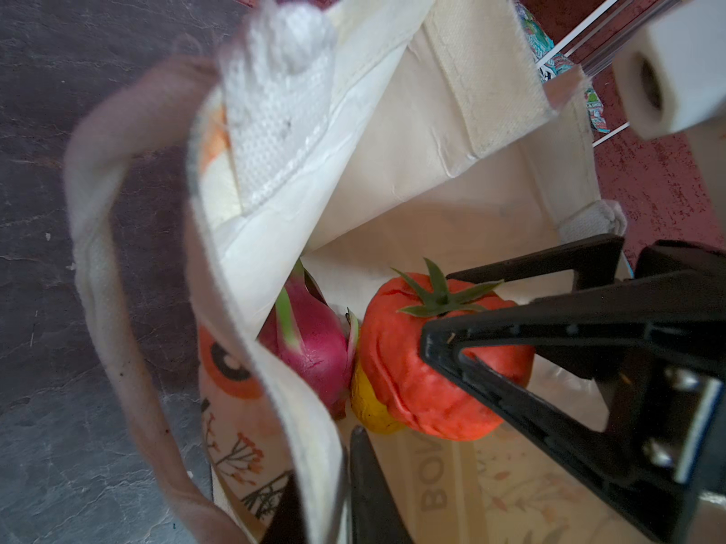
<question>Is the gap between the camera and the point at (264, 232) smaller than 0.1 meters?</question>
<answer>yep</answer>
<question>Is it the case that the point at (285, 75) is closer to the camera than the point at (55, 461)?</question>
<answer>yep</answer>
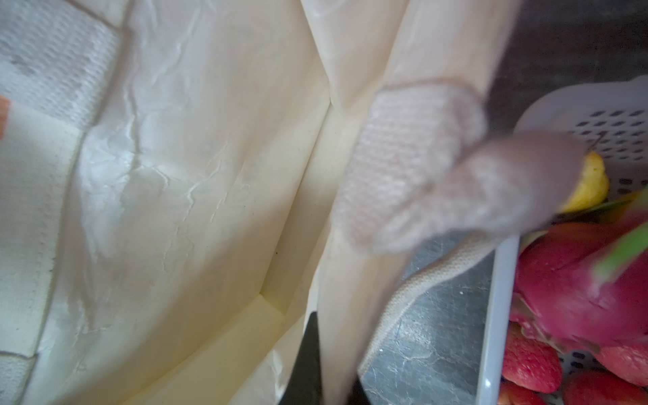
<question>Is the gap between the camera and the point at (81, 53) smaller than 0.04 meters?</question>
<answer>nope</answer>
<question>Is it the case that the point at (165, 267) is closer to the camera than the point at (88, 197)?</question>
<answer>nope</answer>
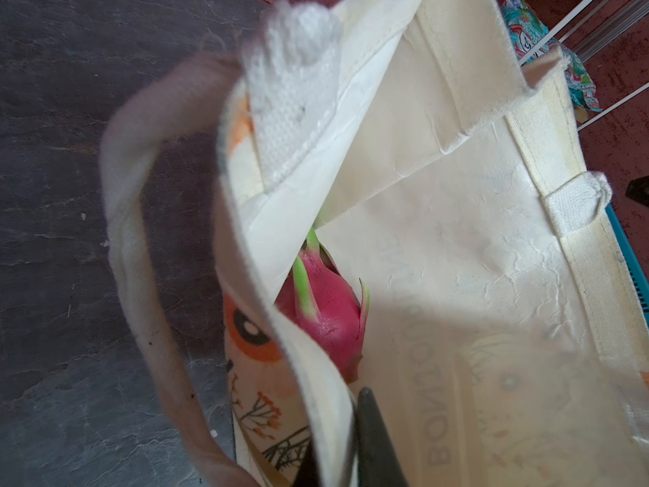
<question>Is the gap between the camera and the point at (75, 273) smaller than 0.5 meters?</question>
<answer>yep</answer>
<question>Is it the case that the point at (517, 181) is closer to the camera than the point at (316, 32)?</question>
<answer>nope</answer>
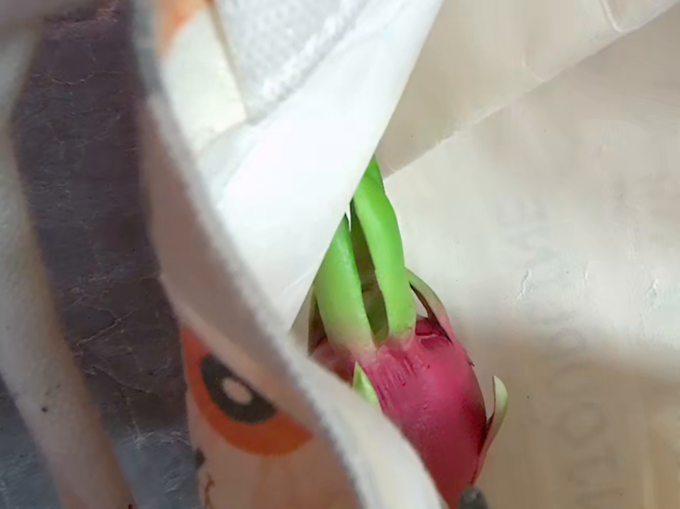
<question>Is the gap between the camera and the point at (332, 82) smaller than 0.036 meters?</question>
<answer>nope</answer>
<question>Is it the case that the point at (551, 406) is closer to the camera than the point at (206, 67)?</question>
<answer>nope</answer>
